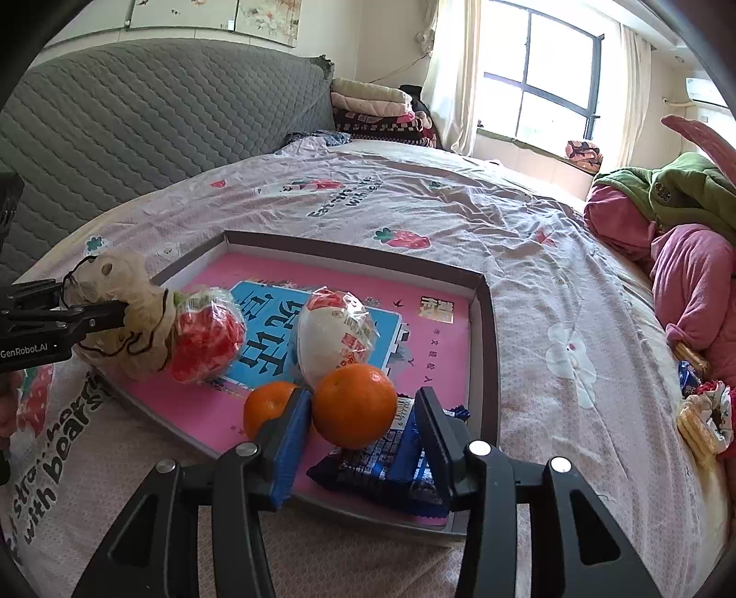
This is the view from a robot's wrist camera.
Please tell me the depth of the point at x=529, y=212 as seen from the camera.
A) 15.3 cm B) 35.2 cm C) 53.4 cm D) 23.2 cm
C
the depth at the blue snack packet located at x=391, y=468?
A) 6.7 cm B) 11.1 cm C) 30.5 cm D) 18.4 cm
B
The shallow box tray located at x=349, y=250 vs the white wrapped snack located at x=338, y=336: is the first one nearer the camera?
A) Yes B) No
B
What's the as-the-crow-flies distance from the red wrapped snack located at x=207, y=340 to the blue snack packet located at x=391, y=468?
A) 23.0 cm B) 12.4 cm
B
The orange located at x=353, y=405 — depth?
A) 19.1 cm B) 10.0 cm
B
